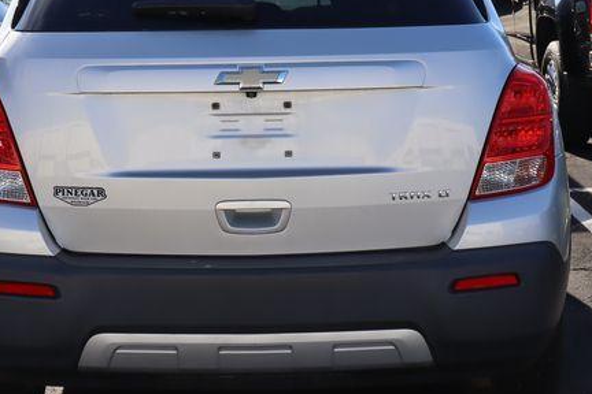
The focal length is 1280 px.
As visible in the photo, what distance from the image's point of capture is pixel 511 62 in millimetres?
3797

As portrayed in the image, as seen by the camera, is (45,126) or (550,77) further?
(550,77)

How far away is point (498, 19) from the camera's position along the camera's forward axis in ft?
13.4

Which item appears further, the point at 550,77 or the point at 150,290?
the point at 550,77

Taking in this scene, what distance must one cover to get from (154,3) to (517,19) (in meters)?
16.2

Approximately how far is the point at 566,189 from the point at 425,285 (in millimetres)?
651

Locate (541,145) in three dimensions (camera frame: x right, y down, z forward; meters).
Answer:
(0.72, -0.15, 3.79)

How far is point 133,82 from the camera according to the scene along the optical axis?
356cm

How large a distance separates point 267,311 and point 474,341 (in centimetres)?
60

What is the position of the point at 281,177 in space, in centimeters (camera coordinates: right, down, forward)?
(-4, -6, 359)

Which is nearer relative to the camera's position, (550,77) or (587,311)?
(587,311)

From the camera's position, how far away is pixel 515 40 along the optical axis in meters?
17.2

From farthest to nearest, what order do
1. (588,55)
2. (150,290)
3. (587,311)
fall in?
(588,55) > (587,311) > (150,290)

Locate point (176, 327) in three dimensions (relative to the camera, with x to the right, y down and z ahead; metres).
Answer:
(-0.34, 0.36, 3.58)

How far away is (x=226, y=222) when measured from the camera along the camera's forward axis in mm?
3596

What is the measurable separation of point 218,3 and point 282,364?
3.47 ft

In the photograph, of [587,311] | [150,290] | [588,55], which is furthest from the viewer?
[588,55]

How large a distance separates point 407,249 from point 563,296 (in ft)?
1.81

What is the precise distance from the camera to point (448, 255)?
365 centimetres

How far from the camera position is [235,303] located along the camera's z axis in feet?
11.7

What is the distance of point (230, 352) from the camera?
142 inches

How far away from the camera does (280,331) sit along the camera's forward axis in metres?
3.59

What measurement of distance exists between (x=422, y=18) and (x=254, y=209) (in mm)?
796
